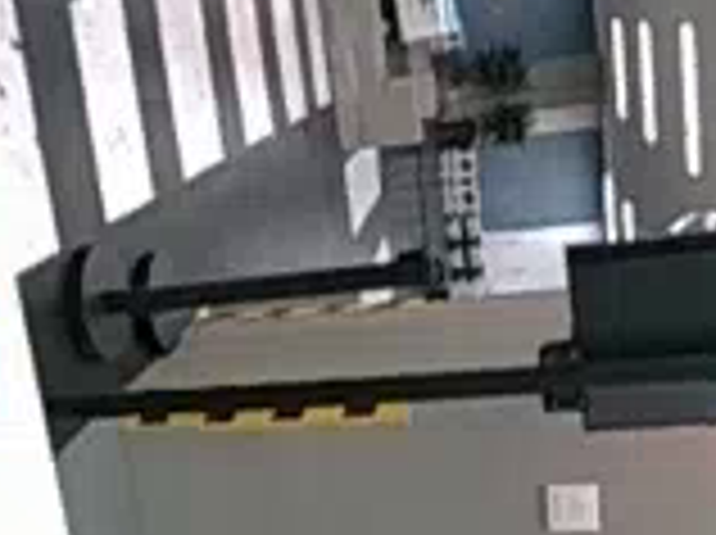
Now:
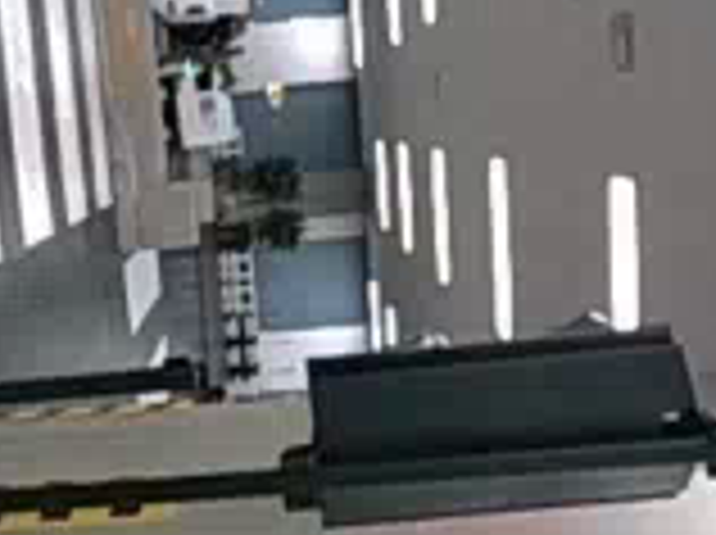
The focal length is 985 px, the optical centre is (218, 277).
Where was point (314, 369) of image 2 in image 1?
[575, 256]
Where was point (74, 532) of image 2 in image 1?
[306, 432]
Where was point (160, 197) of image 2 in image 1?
[380, 93]
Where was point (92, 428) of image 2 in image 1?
[323, 326]
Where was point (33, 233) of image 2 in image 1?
[254, 133]
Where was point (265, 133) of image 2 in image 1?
[487, 22]
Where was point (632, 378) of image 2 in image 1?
out of view
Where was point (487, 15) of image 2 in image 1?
out of view
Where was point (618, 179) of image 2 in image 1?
out of view
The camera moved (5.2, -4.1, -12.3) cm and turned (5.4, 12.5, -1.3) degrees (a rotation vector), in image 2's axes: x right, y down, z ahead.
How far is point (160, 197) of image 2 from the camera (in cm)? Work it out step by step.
In image 1: (380, 93)
Lens distortion: small
With the camera's turn undone = (380, 93) rotated by (-5.4, -12.5, 1.3) degrees = (166, 191)
Shift in x = 166 - 160 = 6 px, too small to triangulate
Depth ≈ 764.8 cm
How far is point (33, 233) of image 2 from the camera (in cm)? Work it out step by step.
In image 1: (254, 133)
Lens distortion: small
With the camera's turn undone = (254, 133) rotated by (-5.4, -12.5, 1.3) degrees = (40, 224)
Shift in y = 224 - 233 = -9 px, too small to triangulate
Depth ≈ 456.1 cm
